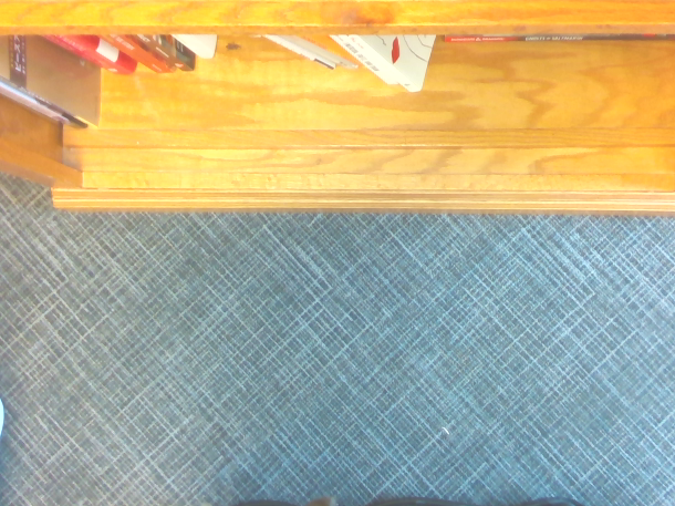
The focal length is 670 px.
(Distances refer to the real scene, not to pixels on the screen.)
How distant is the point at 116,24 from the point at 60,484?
75.2cm

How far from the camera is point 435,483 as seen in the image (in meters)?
0.960

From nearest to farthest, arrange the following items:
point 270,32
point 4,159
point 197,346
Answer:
1. point 270,32
2. point 4,159
3. point 197,346

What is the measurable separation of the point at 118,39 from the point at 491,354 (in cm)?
63.6

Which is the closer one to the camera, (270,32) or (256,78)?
(270,32)

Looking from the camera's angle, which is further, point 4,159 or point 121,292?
point 121,292

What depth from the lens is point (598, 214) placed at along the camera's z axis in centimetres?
87.8

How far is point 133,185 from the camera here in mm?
834

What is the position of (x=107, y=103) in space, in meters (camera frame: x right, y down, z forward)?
(-0.278, -0.181, 0.820)

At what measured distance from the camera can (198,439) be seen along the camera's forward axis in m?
0.970

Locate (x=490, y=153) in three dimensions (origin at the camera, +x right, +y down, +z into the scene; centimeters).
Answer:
(19.0, -12.4, 83.1)

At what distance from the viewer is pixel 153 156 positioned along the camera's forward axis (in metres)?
0.830

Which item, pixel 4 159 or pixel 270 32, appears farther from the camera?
pixel 4 159

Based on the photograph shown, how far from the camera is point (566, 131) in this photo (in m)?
0.829

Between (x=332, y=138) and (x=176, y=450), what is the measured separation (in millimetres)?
500

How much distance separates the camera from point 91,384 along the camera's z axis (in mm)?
975

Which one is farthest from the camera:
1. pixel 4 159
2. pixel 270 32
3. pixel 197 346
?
pixel 197 346

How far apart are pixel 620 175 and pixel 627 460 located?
0.413 meters

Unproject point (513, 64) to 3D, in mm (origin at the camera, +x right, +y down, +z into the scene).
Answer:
(218, -232, 830)

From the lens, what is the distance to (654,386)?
959 mm

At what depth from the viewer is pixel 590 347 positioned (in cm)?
96.2

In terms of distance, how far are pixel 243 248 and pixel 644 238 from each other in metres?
0.577

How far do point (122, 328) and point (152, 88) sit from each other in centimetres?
35.5
